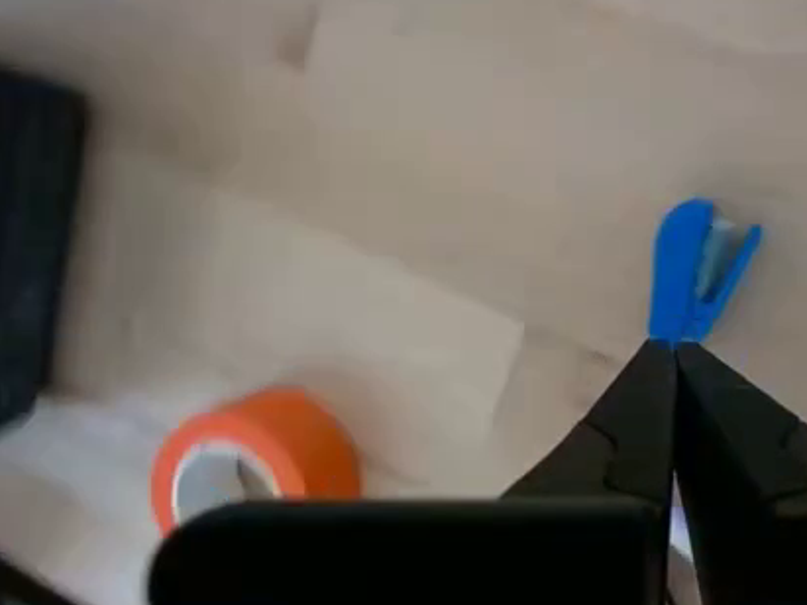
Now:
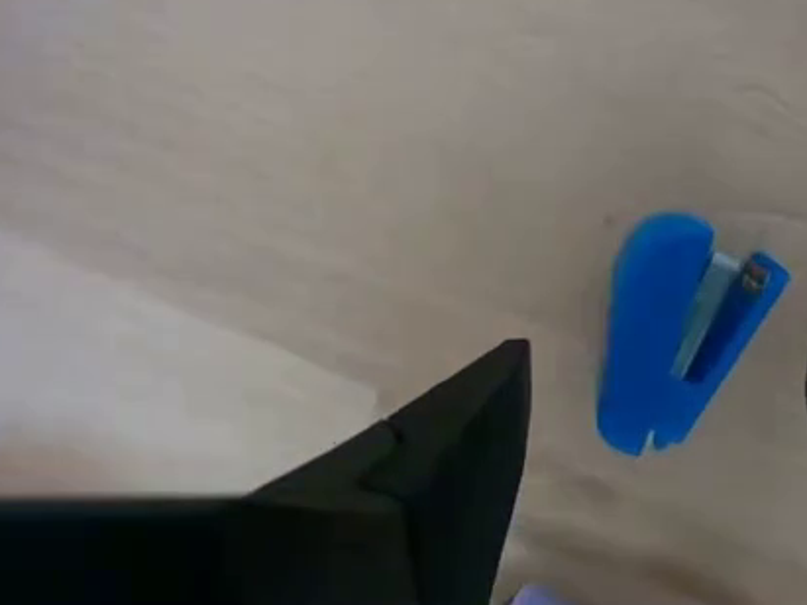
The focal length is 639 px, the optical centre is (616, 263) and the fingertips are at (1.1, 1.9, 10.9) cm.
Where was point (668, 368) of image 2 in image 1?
[689, 295]
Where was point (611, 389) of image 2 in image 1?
[656, 311]
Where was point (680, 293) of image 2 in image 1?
[694, 243]
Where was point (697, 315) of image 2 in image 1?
[703, 262]
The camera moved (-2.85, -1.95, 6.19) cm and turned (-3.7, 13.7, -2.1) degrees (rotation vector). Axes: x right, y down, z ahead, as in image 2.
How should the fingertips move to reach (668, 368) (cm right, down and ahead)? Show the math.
Match in image 1: (689, 295)
Lens distortion: small
Without the rotation = (689, 295) rotated by (3.7, -13.7, 2.1) degrees = (535, 253)
Parallax in x = 535 - 668 = -133 px
Pixels from centre = 535 - 616 = -81 px
Depth = (focal length * move right - pixels from centre * move ahead) / parallax = (639 * (-2.85) - (-81) * 6.19) / (-133) = (-1821.15 - (-501.39)) / (-133) = -1319.76 / (-133) = 9.9 cm
Right of the camera = (x - centre x) * depth / focal length = (668 - 616) * 9.9 / 639 = 0.8 cm
Down from the camera = (y - centre y) * depth / focal length = (368 - 263) * 9.9 / 639 = 1.6 cm
From the fingertips = (right, down, depth) - fingertips = (0.8, 1.6, 9.9) - (1.1, 1.9, 10.9) = (-0.3, -0.3, -1.0) cm
Is that point where the fingertips would close? yes
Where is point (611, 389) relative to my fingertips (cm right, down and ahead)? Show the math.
Match in image 1: (656, 311)
Lens distortion: small
Without the rotation = (656, 311) rotated by (3.7, -13.7, 2.1) degrees = (501, 268)
Parallax in y = 268 - 389 = -121 px
Pixels from centre = 268 - 263 = 5 px
Depth = (focal length * move down - pixels from centre * move ahead) / parallax = (639 * (-1.95) - 5 * 6.19) / (-121) = (-1246.05 - 30.95) / (-121) = -1277 / (-121) = 10.6 cm
Right of the camera = (x - centre x) * depth / focal length = (611 - 616) * 10.6 / 639 = -0.1 cm
Down from the camera = (y - centre y) * depth / focal length = (389 - 263) * 10.6 / 639 = 2.1 cm
From the fingertips = (right, down, depth) - fingertips = (-0.1, 2.1, 10.6) - (1.1, 1.9, 10.9) = (-1.2, 0.2, -0.3) cm
Is that point where the fingertips would close? yes
